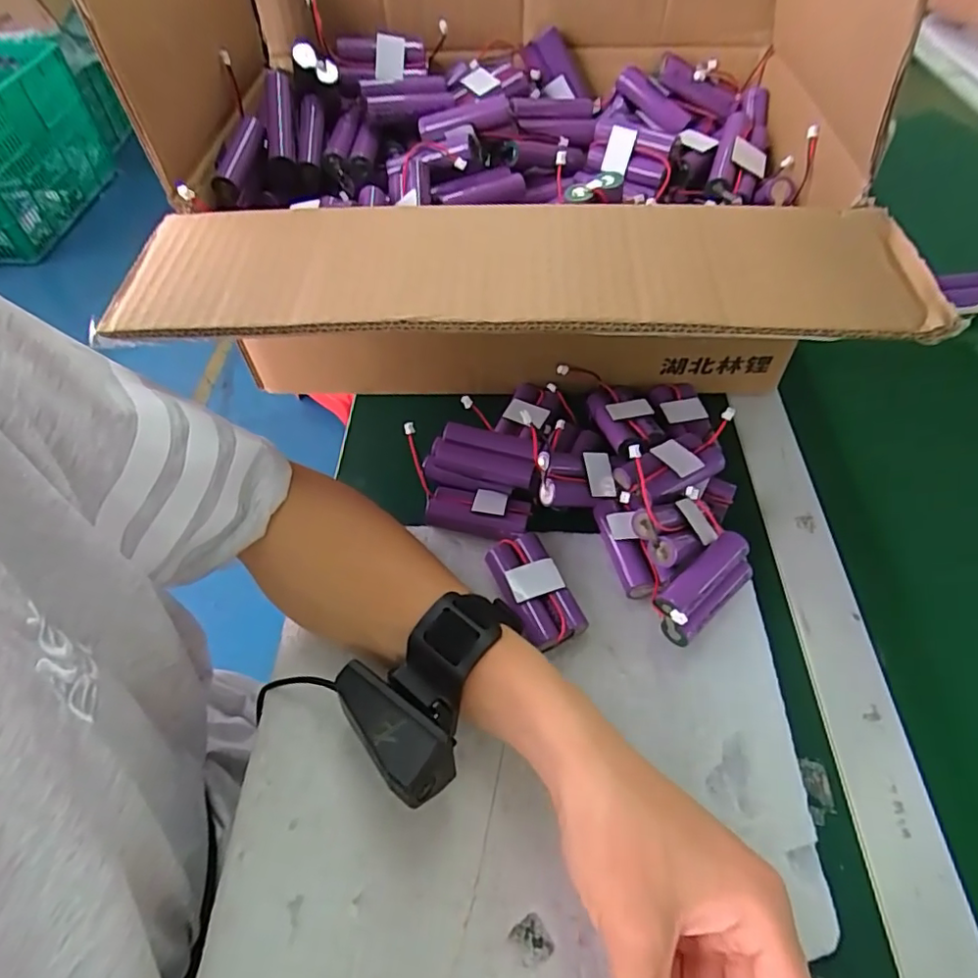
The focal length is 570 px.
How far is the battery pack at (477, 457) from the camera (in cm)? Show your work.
Opposite edges: (431, 446), (537, 473)
True span ≈ 7.4 cm
Apparent span = √((537 - 431)² + (473 - 446)²) = 109 px
Depth = focal length · true span / apparent span = 570 · 7.4 / 109 = 38.7 cm
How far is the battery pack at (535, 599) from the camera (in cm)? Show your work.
Opposite edges: (502, 539), (561, 643)
True span ≈ 7.1 cm
Apparent span = √((561 - 502)² + (643 - 539)²) = 120 px
Depth = focal length · true span / apparent span = 570 · 7.1 / 120 = 33.7 cm
